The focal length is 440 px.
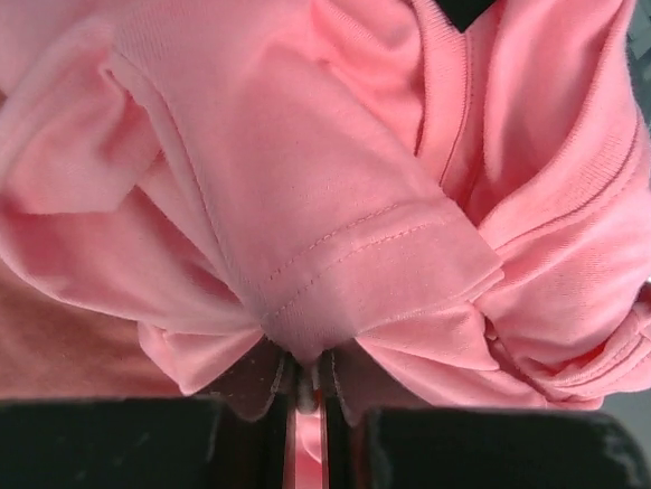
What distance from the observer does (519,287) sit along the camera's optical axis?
0.15m

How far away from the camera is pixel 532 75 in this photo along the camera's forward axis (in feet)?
0.38

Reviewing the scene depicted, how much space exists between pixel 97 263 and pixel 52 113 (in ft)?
0.14

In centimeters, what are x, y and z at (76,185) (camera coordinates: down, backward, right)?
(-1.6, -11.4, -6.5)

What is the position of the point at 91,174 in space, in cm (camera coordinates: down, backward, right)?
(-1.8, -11.3, -6.1)

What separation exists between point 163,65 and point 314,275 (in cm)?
5.9

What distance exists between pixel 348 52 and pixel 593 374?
5.52 inches

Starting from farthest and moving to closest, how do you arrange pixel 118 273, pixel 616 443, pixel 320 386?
pixel 118 273 → pixel 320 386 → pixel 616 443

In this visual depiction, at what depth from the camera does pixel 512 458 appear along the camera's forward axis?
31 mm

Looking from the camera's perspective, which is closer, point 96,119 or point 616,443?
point 616,443

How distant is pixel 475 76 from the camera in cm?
12.2

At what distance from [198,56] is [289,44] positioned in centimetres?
2.2

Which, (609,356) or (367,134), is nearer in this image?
(367,134)

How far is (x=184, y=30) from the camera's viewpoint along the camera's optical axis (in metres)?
0.10

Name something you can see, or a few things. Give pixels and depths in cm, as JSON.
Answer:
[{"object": "pink t-shirt", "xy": [333, 204], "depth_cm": 10.4}]

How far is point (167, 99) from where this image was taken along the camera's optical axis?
0.10m

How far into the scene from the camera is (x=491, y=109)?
4.80 inches

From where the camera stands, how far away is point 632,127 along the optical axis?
0.382ft
